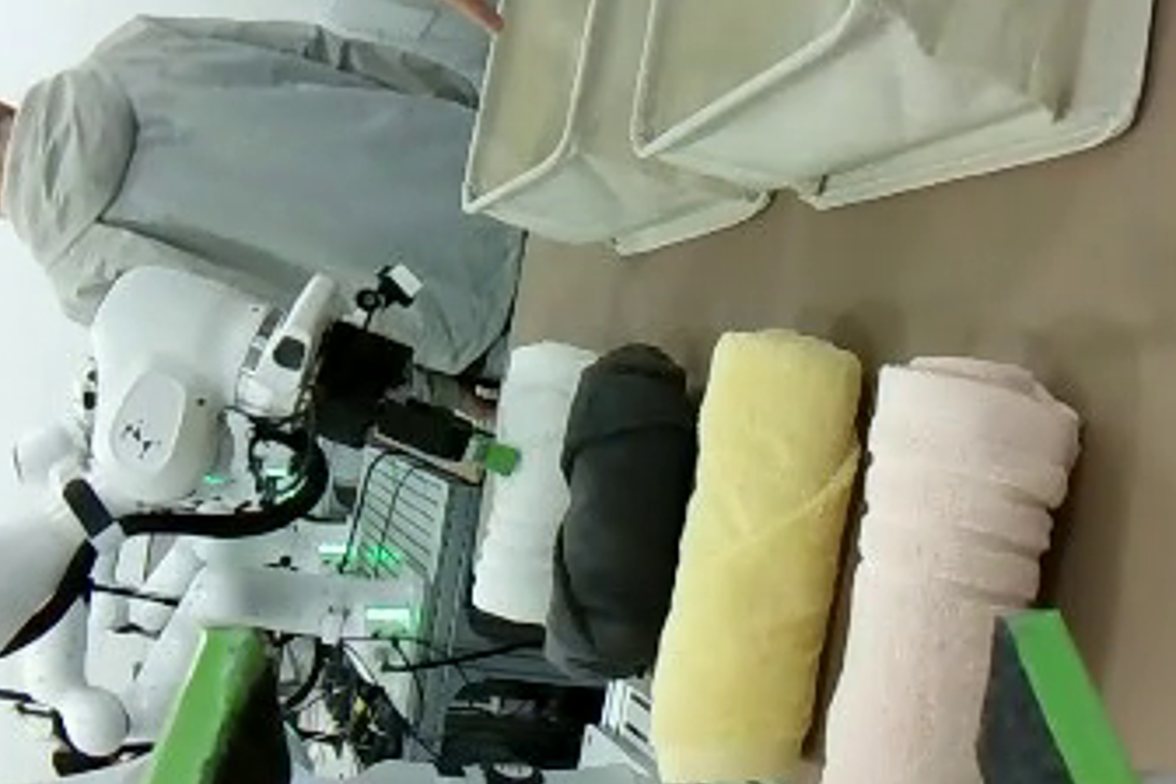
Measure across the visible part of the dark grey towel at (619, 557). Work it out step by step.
Real size: about 20.8 cm
Edges: (609, 675), (638, 348)
Apparent size = sqrt((638 - 609)^2 + (675 - 348)^2) = 328 px
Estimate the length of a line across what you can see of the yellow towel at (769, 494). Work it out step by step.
Real size: about 21.8 cm
Edges: (718, 783), (797, 338)
Apparent size = sqrt((797 - 718)^2 + (783 - 338)^2) = 452 px
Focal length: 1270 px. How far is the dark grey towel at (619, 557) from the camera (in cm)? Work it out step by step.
Distance from the camera = focal length * real size / apparent size = 1270 * 20.8 / 328 = 80.5 cm
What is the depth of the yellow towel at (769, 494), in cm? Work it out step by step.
Distance from the camera = focal length * real size / apparent size = 1270 * 21.8 / 452 = 61.3 cm
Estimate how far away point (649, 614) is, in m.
0.768
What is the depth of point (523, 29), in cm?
99.6
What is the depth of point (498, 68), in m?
0.992
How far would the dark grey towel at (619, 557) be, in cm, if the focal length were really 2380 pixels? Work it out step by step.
Distance from the camera = focal length * real size / apparent size = 2380 * 20.8 / 328 = 150.9 cm
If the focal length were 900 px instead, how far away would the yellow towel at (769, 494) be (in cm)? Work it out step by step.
Distance from the camera = focal length * real size / apparent size = 900 * 21.8 / 452 = 43.4 cm
